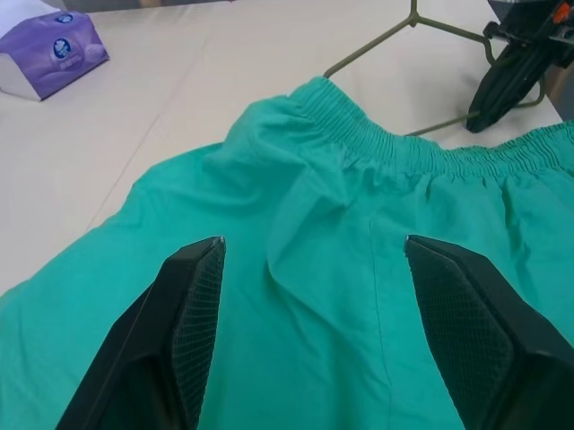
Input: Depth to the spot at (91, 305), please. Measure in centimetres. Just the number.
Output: 19.8
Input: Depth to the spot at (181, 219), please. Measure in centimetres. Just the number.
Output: 23.4
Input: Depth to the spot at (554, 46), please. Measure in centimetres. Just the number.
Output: 25.1
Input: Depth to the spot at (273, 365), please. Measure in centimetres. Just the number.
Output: 17.6
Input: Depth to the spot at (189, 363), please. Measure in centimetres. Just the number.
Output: 6.8
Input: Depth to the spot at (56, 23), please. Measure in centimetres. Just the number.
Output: 41.3
